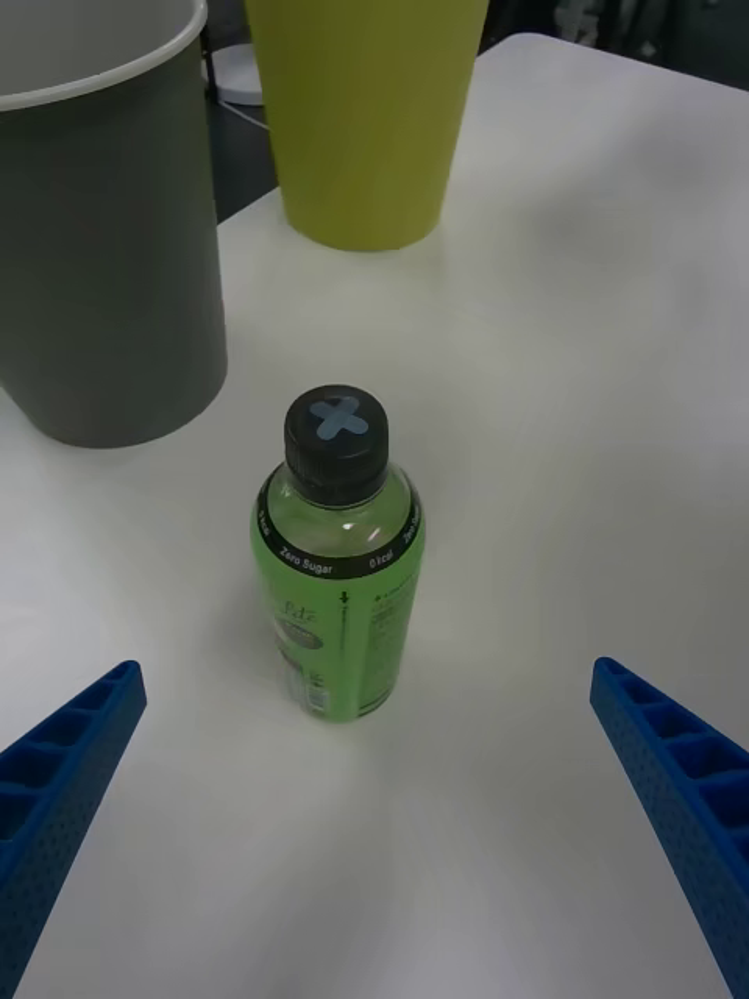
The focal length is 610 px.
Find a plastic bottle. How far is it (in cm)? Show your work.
Pixel: (334, 593)
Opposite edges: (260, 573), (423, 531)
Size in the image = √((423 − 260)² + (573 − 531)²) = 168 px
Real size ≈ 5.8 cm
Distance from the camera = focal length × real size / size in the image = 610 × 5.8 / 168 = 21.1 cm
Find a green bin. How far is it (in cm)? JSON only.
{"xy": [367, 110], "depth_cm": 46.0}
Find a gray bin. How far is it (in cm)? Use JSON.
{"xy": [102, 252], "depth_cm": 31.1}
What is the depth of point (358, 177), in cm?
50.9
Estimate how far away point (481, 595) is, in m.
0.374
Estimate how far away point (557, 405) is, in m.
0.468
